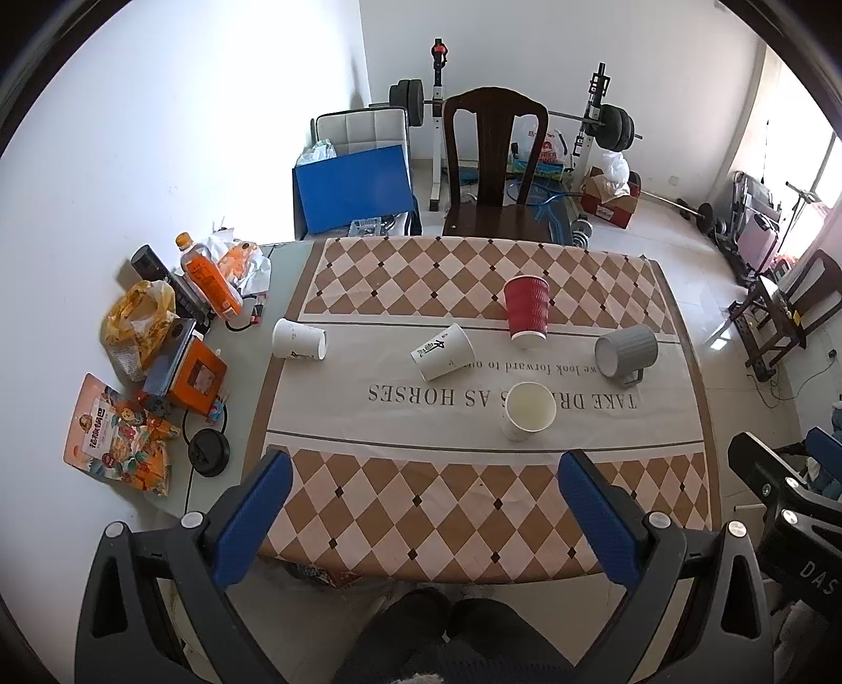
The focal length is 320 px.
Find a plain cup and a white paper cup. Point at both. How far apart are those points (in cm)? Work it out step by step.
Plain cup: at (293, 340), depth ≈ 53.1 cm
White paper cup: at (448, 350), depth ≈ 50.7 cm
Offset in the image plane ≈ 26.5 cm
Depth offset = 53.1 − 50.7 = 2.4 cm
Straight-line distance = √(offset in the image plane² + depth offset²) = √(26.5² + 2.4²) = 26.6 cm
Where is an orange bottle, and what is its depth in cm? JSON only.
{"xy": [197, 262], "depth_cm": 48.3}
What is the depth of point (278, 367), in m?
0.574
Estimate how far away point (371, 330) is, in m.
0.604
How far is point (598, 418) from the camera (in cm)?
49.8
